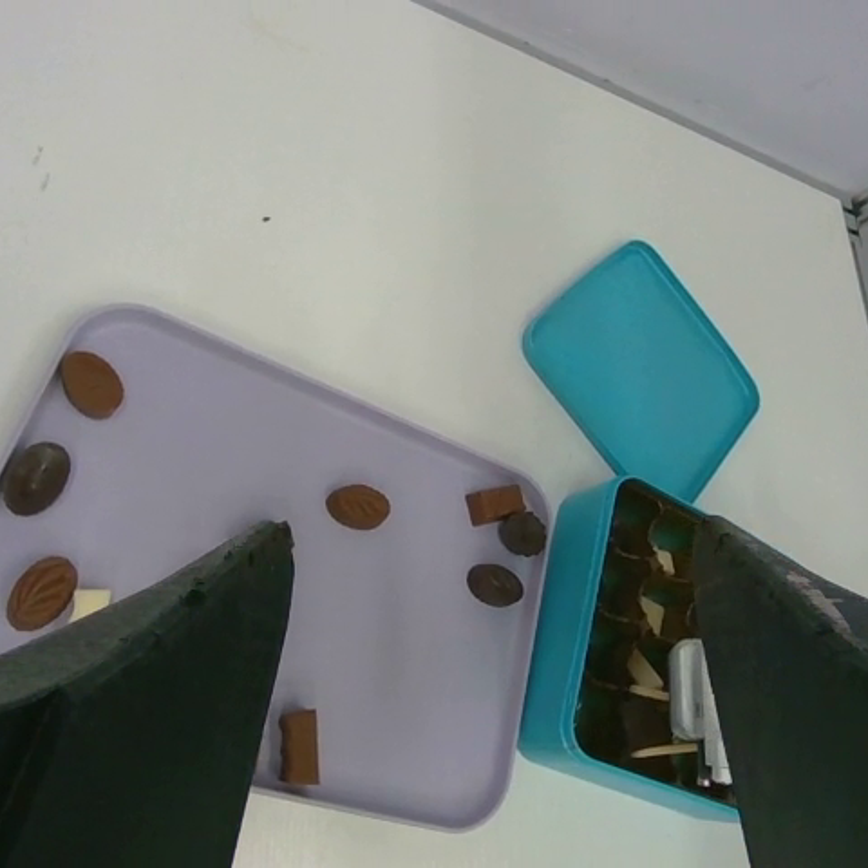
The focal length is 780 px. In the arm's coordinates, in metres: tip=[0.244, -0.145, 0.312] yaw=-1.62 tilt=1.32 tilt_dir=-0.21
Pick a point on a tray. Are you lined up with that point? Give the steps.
Tray: at (225, 451)
Going straight down, the gripper lands at: (179, 673)
Offset right in the picture ≈ 0.007 m
Offset up in the picture ≈ 0.118 m
Picture right, in the arm's axes = (cos(yaw), sin(yaw)) = (cos(-1.62), sin(-1.62)) = (-0.049, -0.999)
Picture up, in the arm's axes = (-sin(yaw), cos(yaw)) = (0.999, -0.049)
Move = offset right × picture right + offset up × picture up = 0.007 × (-0.049, -0.999) + 0.118 × (0.999, -0.049) = (0.118, -0.013) m
Goal = tip + move = (0.244, -0.145) + (0.118, -0.013) = (0.362, -0.158) m
Distance to move = √(0.118² + (-0.013)²) = 0.119 m
Lined up (within 0.02 m)? 0.119 ≥ 0.02, so no
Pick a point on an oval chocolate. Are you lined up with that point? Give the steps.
Oval chocolate: at (33, 483)
Going straight down, the gripper lands at: (179, 673)
Offset right in the picture ≈ -0.080 m
Offset up in the picture ≈ 0.079 m
Picture right, in the arm's axes = (cos(yaw), sin(yaw)) = (cos(-1.62), sin(-1.62)) = (-0.049, -0.999)
Picture up, in the arm's axes = (-sin(yaw), cos(yaw)) = (0.999, -0.049)
Move = offset right × picture right + offset up × picture up = -0.080 × (-0.049, -0.999) + 0.079 × (0.999, -0.049) = (0.083, 0.076) m
Goal = tip + move = (0.244, -0.145) + (0.083, 0.076) = (0.327, -0.069) m
Distance to move = √(0.083² + 0.076²) = 0.113 m
Lined up (within 0.02 m)? 0.113 ≥ 0.02, so no
